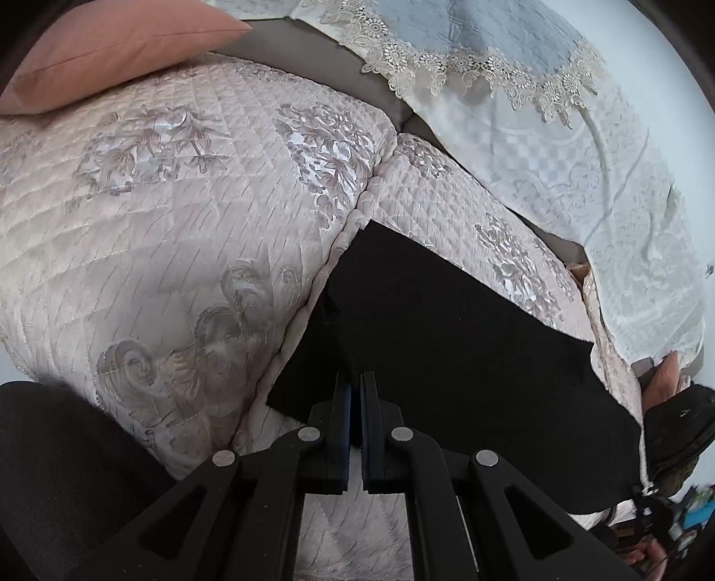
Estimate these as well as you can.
Query: please estimate depth for the quilted sofa cover at pixel (156,214)
Result: 5.1 inches.
Query: Would you say point (473,415) lies more than 20 inches from where the camera is? Yes or no?
Result: No.
Query: Guess how far point (526,247) is from the lens.
Result: 16.1 inches.
Query: How far is point (242,123) from where the picture was taken?
Result: 8.7 inches.
Query: Which is the far one, point (557,328) or point (317,237)?
Result: Point (557,328).
Query: Compute the depth of point (442,118) in camera coordinates.
Result: 16.5 inches.
Query: Straight-line distance, point (317,237) to the quilted sofa cover at pixel (156,214)?
Result: 4.8 inches.
